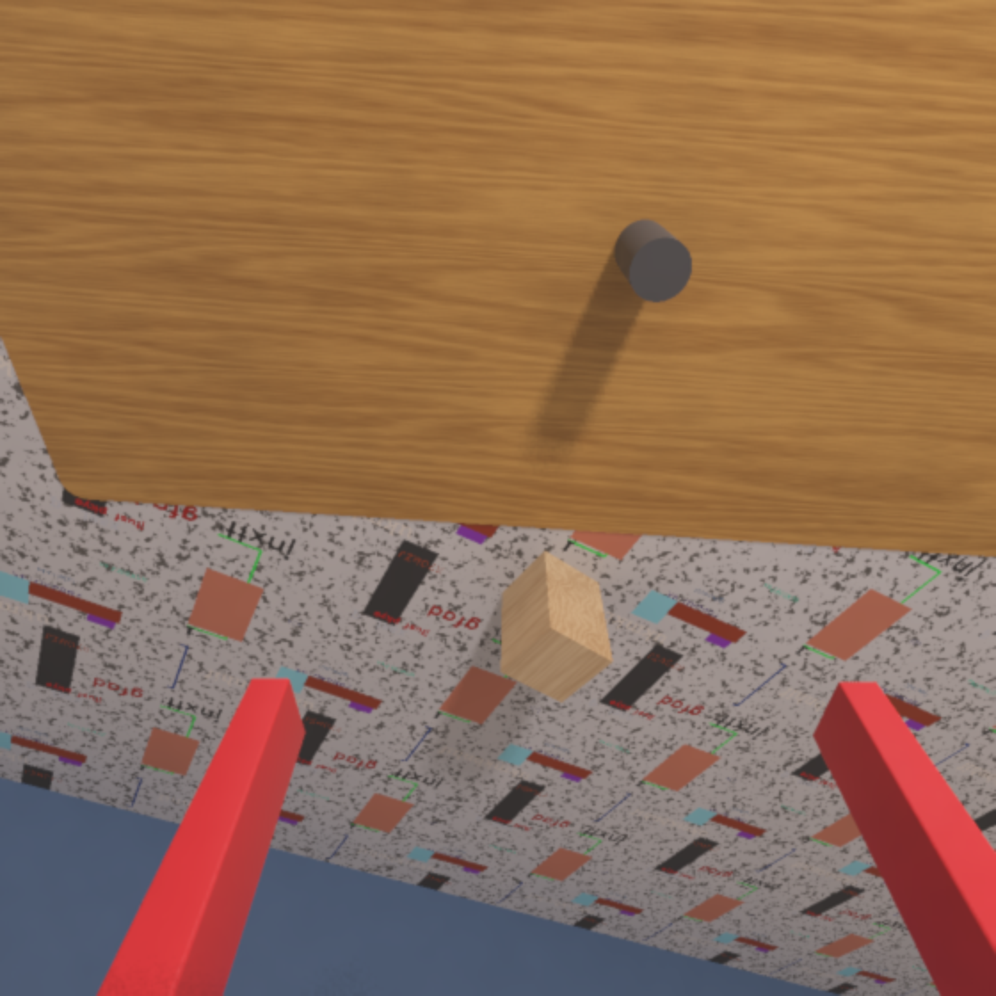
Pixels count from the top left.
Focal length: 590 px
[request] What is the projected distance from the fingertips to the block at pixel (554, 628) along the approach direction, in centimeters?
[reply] ~14.8 cm
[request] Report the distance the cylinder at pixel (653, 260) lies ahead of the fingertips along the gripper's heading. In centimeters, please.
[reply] ~16.8 cm
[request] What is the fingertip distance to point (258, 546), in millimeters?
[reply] ~292 mm
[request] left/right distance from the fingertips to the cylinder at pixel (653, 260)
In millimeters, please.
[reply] 46 mm right
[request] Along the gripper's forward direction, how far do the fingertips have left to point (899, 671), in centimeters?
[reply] ~20.6 cm
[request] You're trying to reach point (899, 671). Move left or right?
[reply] right
